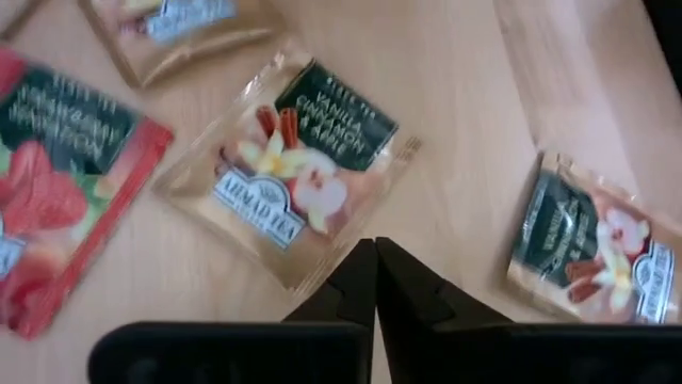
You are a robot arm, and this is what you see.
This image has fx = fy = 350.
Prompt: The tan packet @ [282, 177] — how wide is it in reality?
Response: 2.6 inches

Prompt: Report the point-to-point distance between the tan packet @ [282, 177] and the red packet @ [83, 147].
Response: 2.7 inches

